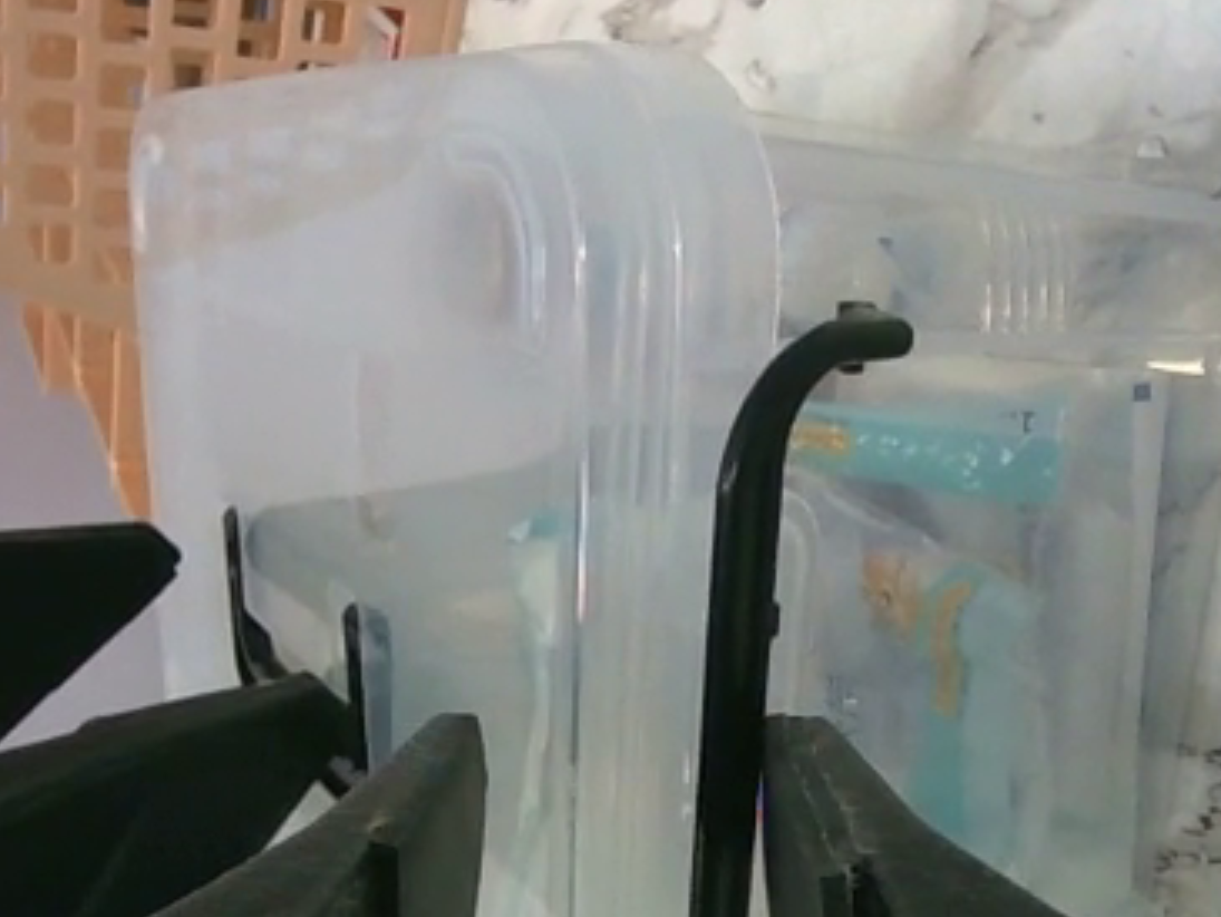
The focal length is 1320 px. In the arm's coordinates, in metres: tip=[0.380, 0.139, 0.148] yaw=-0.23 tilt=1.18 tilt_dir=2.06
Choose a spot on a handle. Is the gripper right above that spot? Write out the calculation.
Handle: pixel (740, 737)
Going straight down, the gripper lands at: (700, 725)
Error right in the picture ≈ 0.006 m
Error up in the picture ≈ -0.001 m
Picture right, in the arm's axes = (cos(yaw), sin(yaw)) = (cos(-0.23), sin(-0.23)) = (0.974, -0.228)
Picture up, in the arm's axes = (-sin(yaw), cos(yaw)) = (0.228, 0.974)
Move = error right · picture right + error up · picture up = 0.006 · (0.974, -0.228) + (-0.001) · (0.228, 0.974) = (0.006, -0.002) m
Target = tip + move = (0.380, 0.139) + (0.006, -0.002) = (0.386, 0.137) m
Length of the move = √(0.006² + (-0.002)²) = 0.006 m
Lined up (within 0.02 m)? 0.006 < 0.02, so yes
